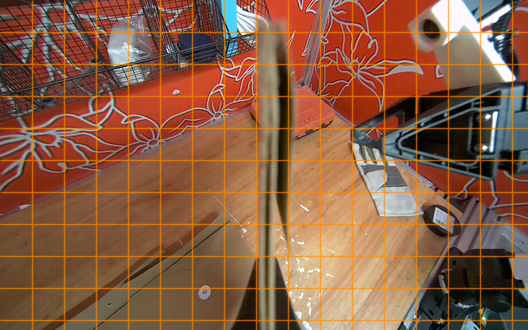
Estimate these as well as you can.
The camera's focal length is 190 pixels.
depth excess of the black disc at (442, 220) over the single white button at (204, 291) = 4 inches
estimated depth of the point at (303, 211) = 21 inches
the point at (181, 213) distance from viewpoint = 19 inches
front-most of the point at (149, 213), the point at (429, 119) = the point at (429, 119)
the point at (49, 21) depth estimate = 13 inches
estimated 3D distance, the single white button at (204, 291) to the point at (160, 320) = 3 inches
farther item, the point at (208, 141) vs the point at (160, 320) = the point at (208, 141)
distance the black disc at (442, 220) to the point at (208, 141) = 28 inches
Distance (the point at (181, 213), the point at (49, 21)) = 16 inches
